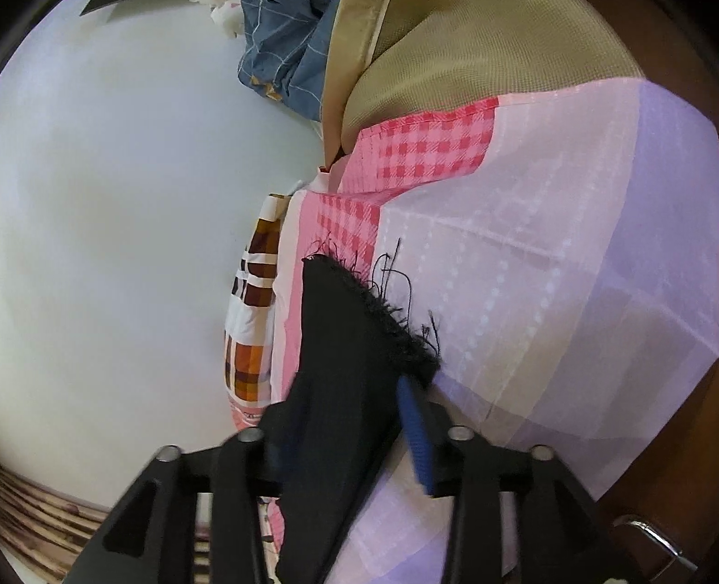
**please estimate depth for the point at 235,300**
~0.730 m

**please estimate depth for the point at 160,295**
~0.700 m

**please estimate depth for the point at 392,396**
~0.138 m

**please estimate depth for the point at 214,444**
~0.881 m

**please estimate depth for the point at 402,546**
~0.120 m

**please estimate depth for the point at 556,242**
~0.078 m

